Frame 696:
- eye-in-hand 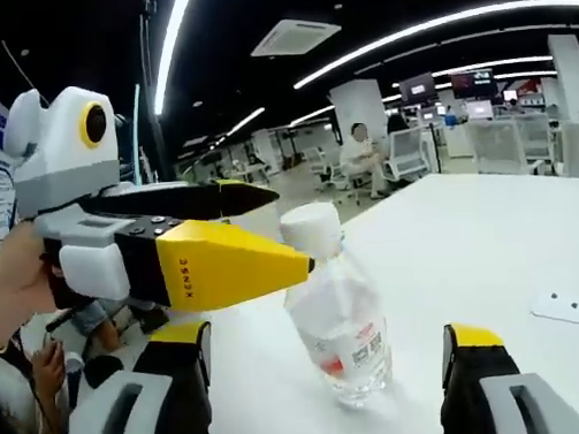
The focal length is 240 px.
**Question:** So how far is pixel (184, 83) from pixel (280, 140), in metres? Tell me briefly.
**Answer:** ~2.51 metres

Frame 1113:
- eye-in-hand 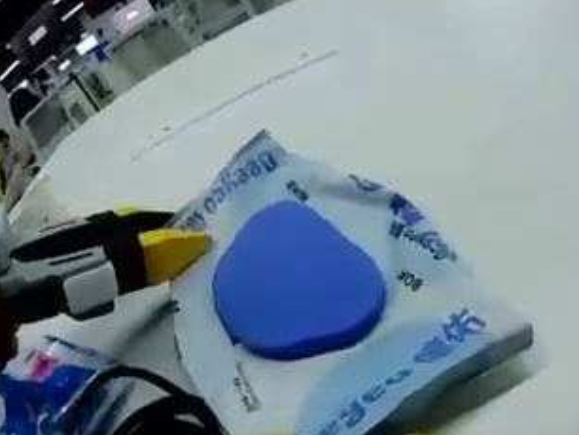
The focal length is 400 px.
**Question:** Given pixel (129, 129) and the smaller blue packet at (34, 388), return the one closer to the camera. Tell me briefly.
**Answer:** The smaller blue packet at (34, 388), by the look of it.

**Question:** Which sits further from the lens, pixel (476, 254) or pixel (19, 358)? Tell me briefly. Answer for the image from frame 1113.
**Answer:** Pixel (19, 358) is farther.

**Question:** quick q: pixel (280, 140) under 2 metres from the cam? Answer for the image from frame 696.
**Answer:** no

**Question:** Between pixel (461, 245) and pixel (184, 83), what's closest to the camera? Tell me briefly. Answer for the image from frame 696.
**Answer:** Pixel (461, 245) is nearer.

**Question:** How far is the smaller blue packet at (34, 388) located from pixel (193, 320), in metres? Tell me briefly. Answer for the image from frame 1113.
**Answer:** Looks like 0.15 metres.

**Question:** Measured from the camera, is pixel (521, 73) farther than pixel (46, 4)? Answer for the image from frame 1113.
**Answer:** no

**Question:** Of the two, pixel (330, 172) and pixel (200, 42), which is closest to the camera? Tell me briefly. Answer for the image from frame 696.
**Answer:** Pixel (200, 42) is closer to the camera.

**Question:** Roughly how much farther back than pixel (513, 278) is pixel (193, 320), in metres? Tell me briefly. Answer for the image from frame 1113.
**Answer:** Just about 0.05 metres.

